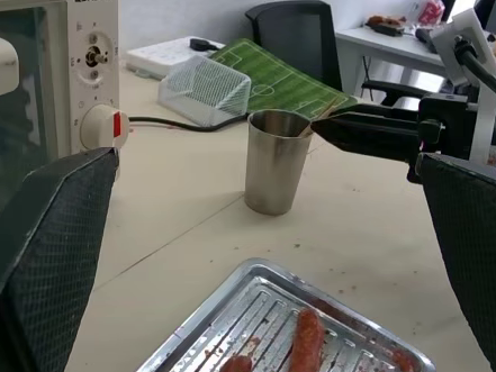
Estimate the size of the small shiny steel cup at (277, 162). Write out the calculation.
Real span ≈ 10.1 cm
Edge pixels: (274, 215), (281, 111)
Apparent span = √((281 - 274)² + (215 - 111)²) = 104 px
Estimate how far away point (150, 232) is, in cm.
37.4
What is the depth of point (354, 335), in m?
0.29
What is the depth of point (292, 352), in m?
0.27
